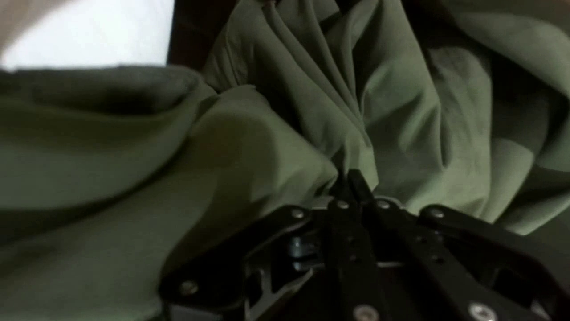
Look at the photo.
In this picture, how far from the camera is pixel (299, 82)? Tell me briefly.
The range from the camera to pixel (299, 82) is 16.2 cm.

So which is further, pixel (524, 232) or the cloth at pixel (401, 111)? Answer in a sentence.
From the camera's viewpoint, the farther of pixel (524, 232) and the cloth at pixel (401, 111) is pixel (524, 232).

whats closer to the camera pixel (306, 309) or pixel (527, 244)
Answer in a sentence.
Comparing how far pixel (306, 309) and pixel (527, 244) are from the camera, the nearer is pixel (306, 309).

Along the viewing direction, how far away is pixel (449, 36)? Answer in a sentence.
Relative to the camera, pixel (449, 36) sits at a depth of 22.6 cm.

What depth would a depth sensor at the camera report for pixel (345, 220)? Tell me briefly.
The depth of pixel (345, 220) is 11.6 cm.

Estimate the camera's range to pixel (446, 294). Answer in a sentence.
From the viewpoint of this photo, pixel (446, 294) is 7.5 cm away.

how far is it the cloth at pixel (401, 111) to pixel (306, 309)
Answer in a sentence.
The vector from the cloth at pixel (401, 111) to pixel (306, 309) has a length of 13.6 cm.

